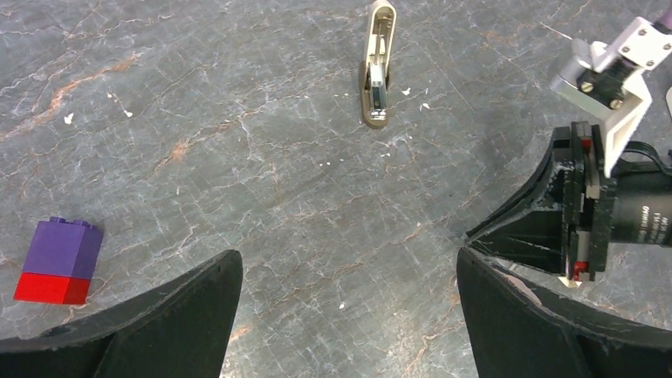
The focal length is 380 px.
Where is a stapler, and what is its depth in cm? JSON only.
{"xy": [380, 25], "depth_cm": 34.3}
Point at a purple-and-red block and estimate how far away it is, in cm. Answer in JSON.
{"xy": [59, 264], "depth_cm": 26.9}
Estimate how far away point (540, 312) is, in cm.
8.5
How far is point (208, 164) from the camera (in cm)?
33.8
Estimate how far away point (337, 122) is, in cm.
37.1
